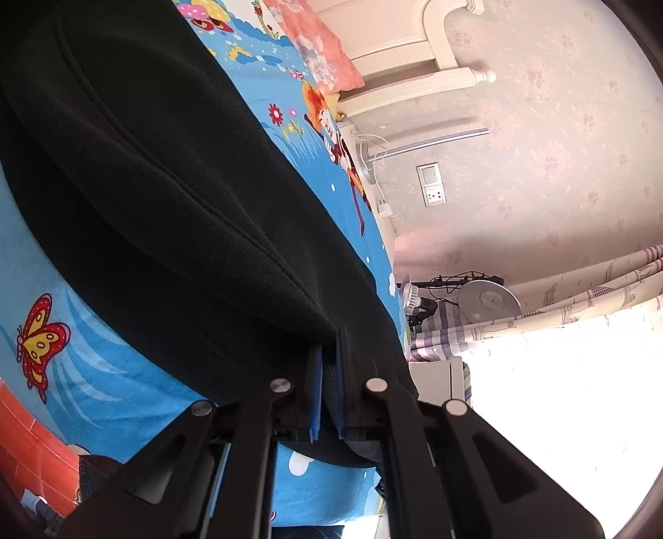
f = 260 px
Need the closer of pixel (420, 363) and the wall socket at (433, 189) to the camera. Pixel (420, 363).
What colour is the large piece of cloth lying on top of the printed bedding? Black
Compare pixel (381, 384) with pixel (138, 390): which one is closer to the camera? Pixel (381, 384).
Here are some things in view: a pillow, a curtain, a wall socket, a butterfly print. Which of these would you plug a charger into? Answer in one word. Socket
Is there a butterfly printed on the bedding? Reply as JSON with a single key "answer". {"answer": "yes"}
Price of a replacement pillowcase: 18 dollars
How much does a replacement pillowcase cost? 18 dollars
